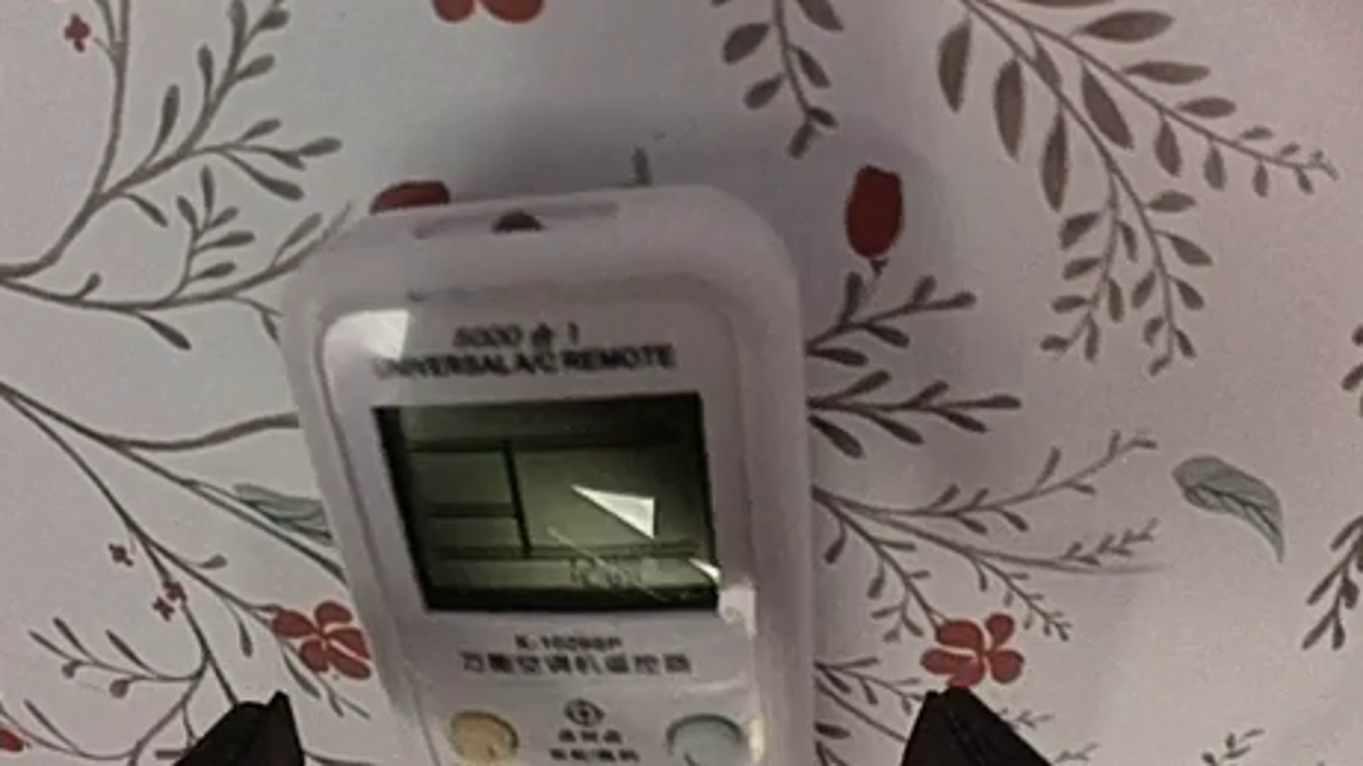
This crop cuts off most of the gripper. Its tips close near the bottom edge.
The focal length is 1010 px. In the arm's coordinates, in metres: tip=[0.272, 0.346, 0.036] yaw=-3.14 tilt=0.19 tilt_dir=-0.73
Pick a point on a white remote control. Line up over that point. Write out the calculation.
White remote control: at (554, 388)
Where the gripper would land: (609, 705)
Gap right in the picture ≈ -0.004 m
Gap up in the picture ≈ 0.039 m
Picture right, in the arm's axes = (cos(yaw), sin(yaw)) = (cos(-3.14), sin(-3.14)) = (-1.000, -0.002)
Picture up, in the arm's axes = (-sin(yaw), cos(yaw)) = (0.002, -1.000)
Move = gap right × picture right + gap up × picture up = -0.004 × (-1.000, -0.002) + 0.039 × (0.002, -1.000) = (0.004, -0.039) m
Goal = tip + move = (0.272, 0.346) + (0.004, -0.039) = (0.276, 0.307) m
Length of the move = √(0.004² + (-0.039)²) = 0.039 m
Lined up before the move (within 0.02 m)? 0.039 ≥ 0.02, so no
